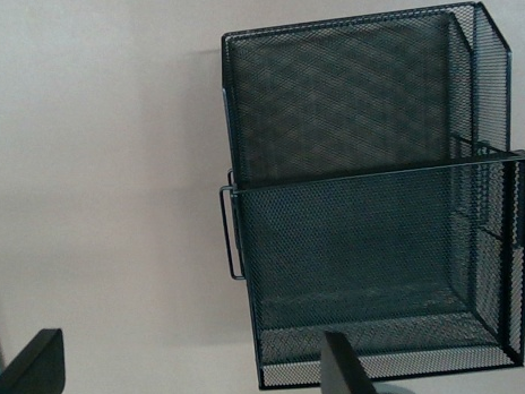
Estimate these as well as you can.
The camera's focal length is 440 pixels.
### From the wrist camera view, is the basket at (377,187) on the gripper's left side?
No

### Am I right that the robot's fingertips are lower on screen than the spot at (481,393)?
No

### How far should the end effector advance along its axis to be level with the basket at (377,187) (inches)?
14.0 in

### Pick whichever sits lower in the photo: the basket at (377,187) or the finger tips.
The finger tips

